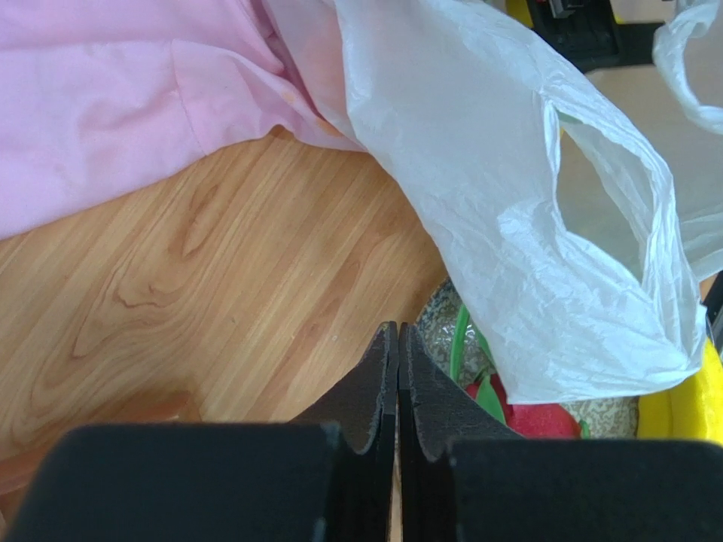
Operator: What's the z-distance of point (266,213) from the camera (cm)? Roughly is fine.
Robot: approx. 31 cm
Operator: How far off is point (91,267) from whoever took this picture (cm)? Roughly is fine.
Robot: approx. 30 cm
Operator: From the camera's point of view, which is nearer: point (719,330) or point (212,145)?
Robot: point (212,145)
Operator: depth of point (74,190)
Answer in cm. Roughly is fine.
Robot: approx. 28 cm
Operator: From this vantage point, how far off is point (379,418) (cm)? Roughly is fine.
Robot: approx. 8 cm
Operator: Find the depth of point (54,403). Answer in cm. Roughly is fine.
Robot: approx. 29 cm
